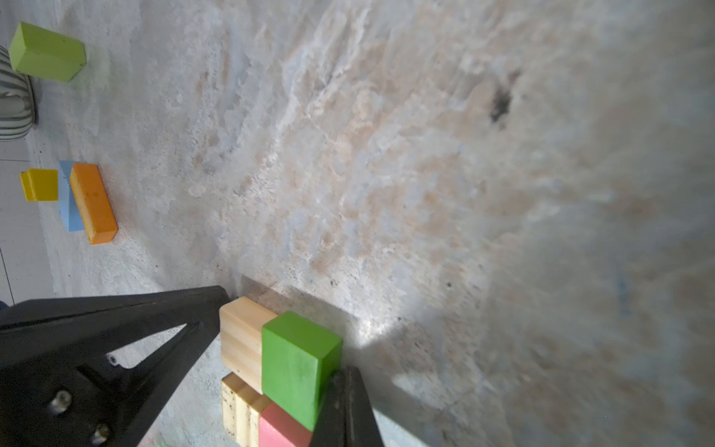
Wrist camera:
Compute the norm of the vector from the tan cube at <239, 332> to the green cube at <298, 363>.
A) 3.5 cm
B) 7.4 cm
A)

Need the closer of the pink-red block at <282, 429> and the blue block at <67, 201> to the camera.
A) the blue block
B) the pink-red block
B)

Estimate depth: the tan cube at <239, 332>.
A) 20.4 cm
B) 6.0 cm
C) 11.0 cm
D) 3.2 cm
C)

Estimate the camera's range to the orange block at <92, 203>.
A) 20.6 cm
B) 9.9 cm
C) 4.7 cm
A)

